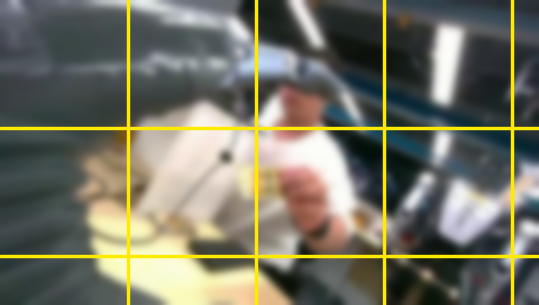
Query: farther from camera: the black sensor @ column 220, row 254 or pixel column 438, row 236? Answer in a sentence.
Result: Of the black sensor @ column 220, row 254 and pixel column 438, row 236, the more remote from the camera is pixel column 438, row 236.
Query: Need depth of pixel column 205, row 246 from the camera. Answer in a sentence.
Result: The distance from the camera to pixel column 205, row 246 is 53.5 centimetres.
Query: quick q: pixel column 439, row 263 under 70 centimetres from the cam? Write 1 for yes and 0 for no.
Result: 0
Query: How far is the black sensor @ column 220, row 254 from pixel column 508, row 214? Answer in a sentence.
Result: The black sensor @ column 220, row 254 and pixel column 508, row 214 are 175.6 centimetres apart.
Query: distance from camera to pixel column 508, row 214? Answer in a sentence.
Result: Relative to the camera, pixel column 508, row 214 sits at a depth of 151.5 centimetres.
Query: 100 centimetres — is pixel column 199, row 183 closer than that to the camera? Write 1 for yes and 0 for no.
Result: 1
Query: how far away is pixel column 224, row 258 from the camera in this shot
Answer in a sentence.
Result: Along the camera's viewing axis, pixel column 224, row 258 is 53.6 centimetres out.
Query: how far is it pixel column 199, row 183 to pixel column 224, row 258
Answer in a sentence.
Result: Pixel column 199, row 183 and pixel column 224, row 258 sit about 15.6 centimetres from each other.
